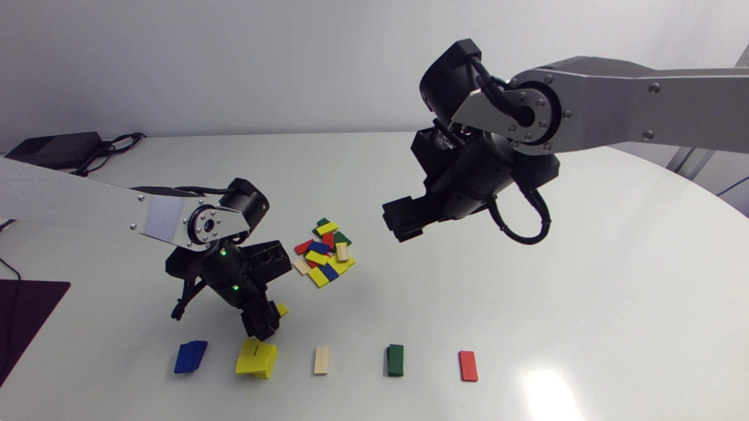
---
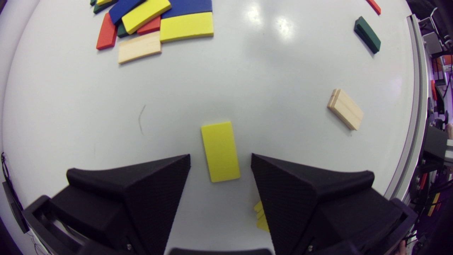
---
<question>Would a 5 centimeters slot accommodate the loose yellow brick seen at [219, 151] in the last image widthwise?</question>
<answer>Yes</answer>
